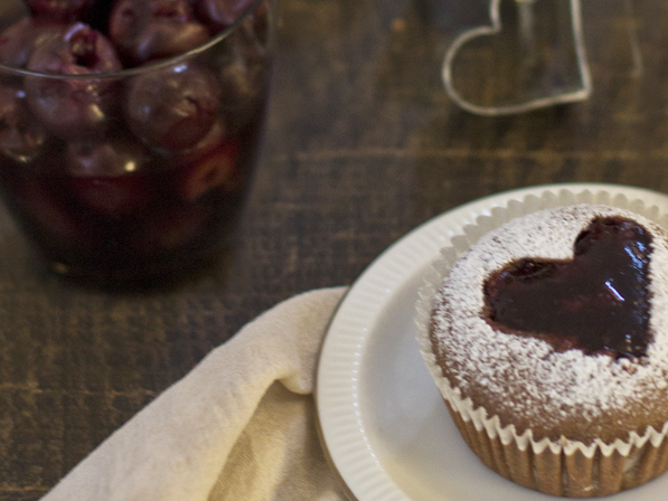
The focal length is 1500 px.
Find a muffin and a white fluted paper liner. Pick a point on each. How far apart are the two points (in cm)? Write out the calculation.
Muffin: at (577, 347), depth ≈ 32.8 cm
White fluted paper liner: at (566, 446), depth ≈ 32.5 cm
Offset across the image ≈ 2.1 cm
Depth offset = 32.8 − 32.5 = 0.3 cm
Straight-line distance = √(offset across the image² + depth offset²) = √(2.1² + 0.3²) = 2.1 cm
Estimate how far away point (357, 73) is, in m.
0.463
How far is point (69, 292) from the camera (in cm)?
39.9
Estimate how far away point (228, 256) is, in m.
0.409
